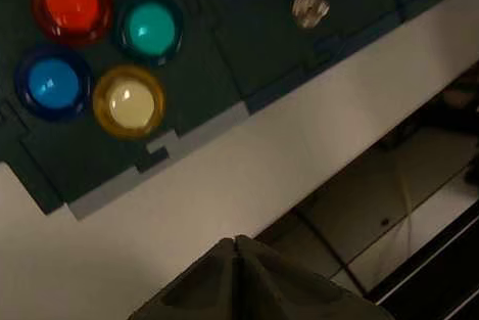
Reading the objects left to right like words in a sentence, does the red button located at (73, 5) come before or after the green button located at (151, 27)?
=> before
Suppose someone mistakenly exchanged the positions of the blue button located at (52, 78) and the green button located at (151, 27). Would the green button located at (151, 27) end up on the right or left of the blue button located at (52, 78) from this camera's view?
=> left
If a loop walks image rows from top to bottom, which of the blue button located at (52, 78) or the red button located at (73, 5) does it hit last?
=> the blue button
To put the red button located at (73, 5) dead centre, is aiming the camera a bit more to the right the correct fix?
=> no
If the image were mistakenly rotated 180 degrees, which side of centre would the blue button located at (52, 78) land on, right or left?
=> right
